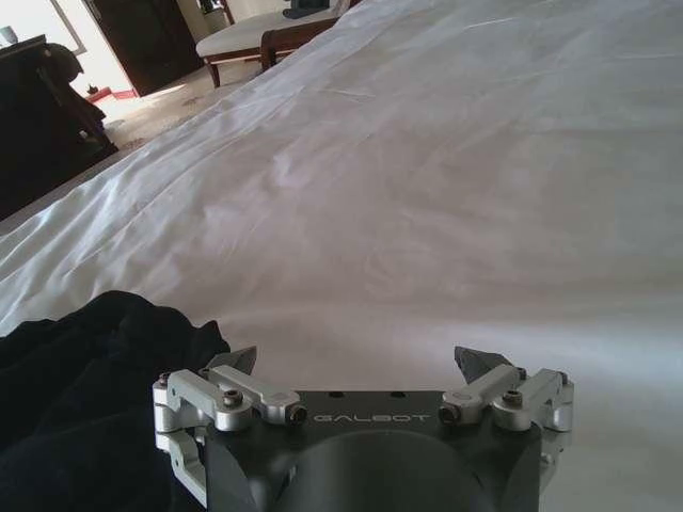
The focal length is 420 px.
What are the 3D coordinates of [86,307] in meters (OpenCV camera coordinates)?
(-0.202, 0.039, 0.337)

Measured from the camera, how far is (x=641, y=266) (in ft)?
0.871

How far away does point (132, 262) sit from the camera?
1.463 feet

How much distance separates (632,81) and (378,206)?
297mm

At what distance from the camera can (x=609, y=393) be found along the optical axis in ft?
0.686

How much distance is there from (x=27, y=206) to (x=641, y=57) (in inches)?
133.91

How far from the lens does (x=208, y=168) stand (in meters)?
0.561

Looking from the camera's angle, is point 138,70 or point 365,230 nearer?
point 365,230

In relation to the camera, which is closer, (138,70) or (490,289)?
(490,289)

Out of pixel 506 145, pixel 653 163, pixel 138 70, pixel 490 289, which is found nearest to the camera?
pixel 490 289

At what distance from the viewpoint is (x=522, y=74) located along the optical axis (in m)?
0.519

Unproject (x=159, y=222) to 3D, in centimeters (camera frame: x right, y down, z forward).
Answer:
(-20.7, -4.3, 48.8)

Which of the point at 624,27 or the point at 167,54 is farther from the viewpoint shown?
the point at 167,54

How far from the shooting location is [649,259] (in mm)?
268

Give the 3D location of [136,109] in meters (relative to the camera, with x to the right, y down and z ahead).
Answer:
(-1.924, -1.446, 3.995)

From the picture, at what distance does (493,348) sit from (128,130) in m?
3.836

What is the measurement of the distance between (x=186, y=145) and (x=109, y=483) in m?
0.576

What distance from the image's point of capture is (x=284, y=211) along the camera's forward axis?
0.438 m

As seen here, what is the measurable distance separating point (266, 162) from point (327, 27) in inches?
45.57

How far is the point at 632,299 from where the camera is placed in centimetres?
24.8

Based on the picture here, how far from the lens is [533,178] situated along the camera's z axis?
359 mm

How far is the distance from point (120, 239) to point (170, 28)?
483.6 centimetres

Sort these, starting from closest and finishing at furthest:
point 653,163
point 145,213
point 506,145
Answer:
point 653,163 < point 506,145 < point 145,213
